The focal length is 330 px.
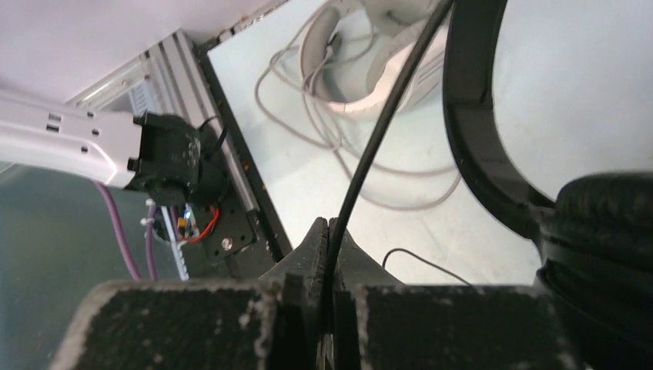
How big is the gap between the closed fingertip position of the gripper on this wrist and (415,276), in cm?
25.3

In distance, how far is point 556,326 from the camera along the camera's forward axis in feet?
0.10

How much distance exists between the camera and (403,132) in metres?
0.42

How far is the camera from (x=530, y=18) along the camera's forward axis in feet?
1.37

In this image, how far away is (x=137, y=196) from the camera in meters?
0.50

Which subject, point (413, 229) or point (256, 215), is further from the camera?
point (256, 215)

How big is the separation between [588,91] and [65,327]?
74.5 cm

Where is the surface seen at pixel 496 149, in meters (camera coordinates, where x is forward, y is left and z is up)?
(0.136, -0.069, 0.015)

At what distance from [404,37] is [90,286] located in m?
0.54

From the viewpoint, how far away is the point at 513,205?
0.11m

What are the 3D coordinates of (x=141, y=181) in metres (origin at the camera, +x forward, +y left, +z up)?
(0.325, 0.186, 0.004)

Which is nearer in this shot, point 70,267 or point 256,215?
point 256,215

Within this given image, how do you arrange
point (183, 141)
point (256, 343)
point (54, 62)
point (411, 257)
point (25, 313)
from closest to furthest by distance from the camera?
point (256, 343), point (183, 141), point (411, 257), point (25, 313), point (54, 62)

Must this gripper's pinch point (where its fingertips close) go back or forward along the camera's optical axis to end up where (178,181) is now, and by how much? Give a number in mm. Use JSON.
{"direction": "forward", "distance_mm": 198}

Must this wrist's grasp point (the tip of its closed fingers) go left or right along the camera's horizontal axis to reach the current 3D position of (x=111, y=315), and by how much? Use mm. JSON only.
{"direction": "left", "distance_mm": 21}

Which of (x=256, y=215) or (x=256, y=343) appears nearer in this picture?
(x=256, y=343)

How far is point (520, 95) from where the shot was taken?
0.39 metres

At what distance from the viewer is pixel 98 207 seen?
0.51 m

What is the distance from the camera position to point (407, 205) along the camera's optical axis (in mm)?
393

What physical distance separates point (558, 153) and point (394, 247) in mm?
210

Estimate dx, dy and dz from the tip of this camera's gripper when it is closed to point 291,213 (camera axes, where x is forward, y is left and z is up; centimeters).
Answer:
(27.9, 4.8, -1.8)

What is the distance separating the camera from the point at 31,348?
1.543ft

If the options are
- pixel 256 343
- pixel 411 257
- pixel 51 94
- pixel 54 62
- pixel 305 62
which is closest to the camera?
pixel 256 343

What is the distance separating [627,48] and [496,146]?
390 millimetres

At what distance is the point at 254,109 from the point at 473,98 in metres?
0.39

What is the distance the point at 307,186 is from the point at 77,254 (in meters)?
0.38

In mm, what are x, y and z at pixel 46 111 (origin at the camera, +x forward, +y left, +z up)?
(279, 241, 63)
